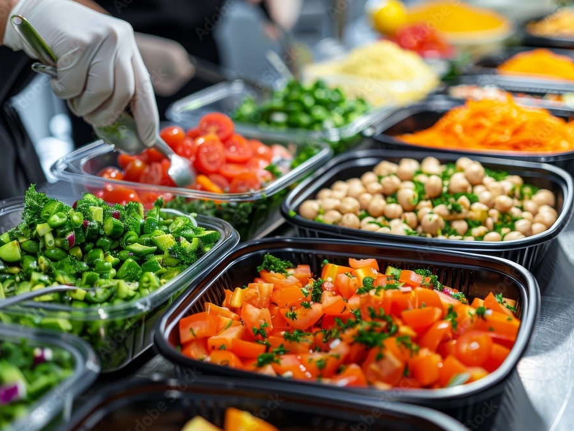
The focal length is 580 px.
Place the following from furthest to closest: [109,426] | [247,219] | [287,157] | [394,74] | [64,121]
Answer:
[64,121] > [394,74] > [287,157] > [247,219] > [109,426]

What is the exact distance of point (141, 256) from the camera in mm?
1486

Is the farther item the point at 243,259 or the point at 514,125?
the point at 514,125

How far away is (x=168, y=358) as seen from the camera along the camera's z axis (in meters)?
1.22

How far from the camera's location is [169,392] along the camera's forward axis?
3.58ft

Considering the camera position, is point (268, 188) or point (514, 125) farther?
point (514, 125)

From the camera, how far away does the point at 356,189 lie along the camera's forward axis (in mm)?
2040

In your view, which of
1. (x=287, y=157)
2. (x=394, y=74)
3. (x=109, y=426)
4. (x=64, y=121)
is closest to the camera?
(x=109, y=426)

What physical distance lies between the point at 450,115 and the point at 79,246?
1.83 metres

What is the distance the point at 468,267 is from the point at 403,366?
0.43 m

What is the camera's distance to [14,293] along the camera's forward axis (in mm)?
1386

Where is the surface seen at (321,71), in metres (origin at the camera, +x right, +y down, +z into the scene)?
(0.21, -0.87, 3.53)

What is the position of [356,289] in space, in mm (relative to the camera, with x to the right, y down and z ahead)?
(172, 183, 1450)

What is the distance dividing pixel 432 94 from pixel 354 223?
148 cm

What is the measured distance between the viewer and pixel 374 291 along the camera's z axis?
1.33m

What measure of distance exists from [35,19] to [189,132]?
68 cm

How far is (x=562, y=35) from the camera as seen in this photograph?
4.13m

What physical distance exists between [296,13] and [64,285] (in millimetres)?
3239

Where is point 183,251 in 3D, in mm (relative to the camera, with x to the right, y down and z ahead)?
(-267, 92, 1519)

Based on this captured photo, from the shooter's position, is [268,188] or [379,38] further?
[379,38]

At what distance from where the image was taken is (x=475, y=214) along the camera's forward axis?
6.07ft

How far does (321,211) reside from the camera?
6.40ft

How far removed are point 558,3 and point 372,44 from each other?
8.43 feet
